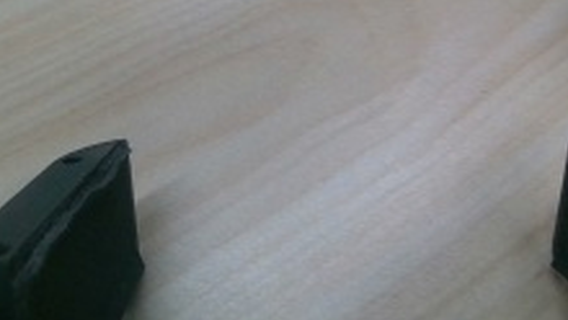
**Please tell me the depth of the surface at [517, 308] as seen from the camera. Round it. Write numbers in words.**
ten centimetres

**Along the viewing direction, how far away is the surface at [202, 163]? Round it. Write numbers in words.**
twelve centimetres

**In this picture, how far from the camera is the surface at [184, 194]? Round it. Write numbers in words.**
eleven centimetres

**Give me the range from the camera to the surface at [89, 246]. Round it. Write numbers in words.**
seven centimetres

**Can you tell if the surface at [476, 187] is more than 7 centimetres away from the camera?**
yes

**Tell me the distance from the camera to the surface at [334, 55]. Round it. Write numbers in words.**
thirteen centimetres

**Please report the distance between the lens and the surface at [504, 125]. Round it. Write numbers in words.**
twelve centimetres

